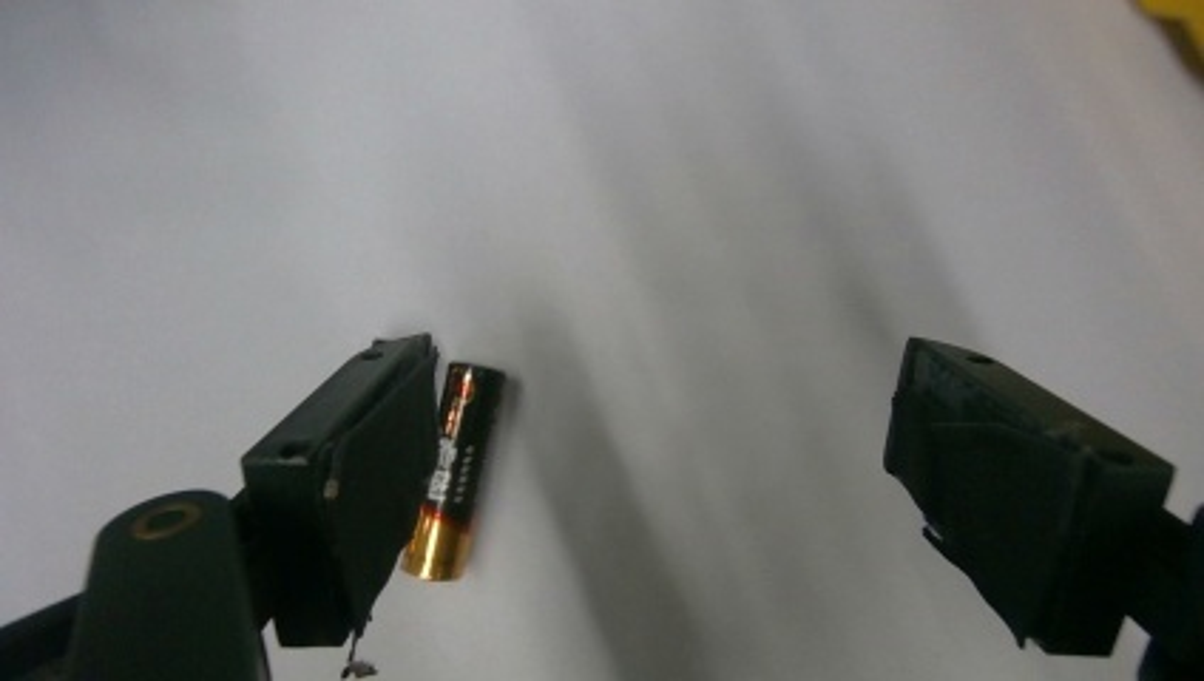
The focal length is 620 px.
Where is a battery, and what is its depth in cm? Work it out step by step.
Pixel: (435, 551)
Edge pixels: (429, 580), (481, 368)
Size in the image = √((481 - 429)² + (580 - 368)²) = 218 px
True size ≈ 5.0 cm
Depth = focal length × true size / size in the image = 620 × 5.0 / 218 = 14.2 cm
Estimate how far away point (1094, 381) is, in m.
0.167
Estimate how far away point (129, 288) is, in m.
0.155
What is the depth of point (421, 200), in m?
0.163
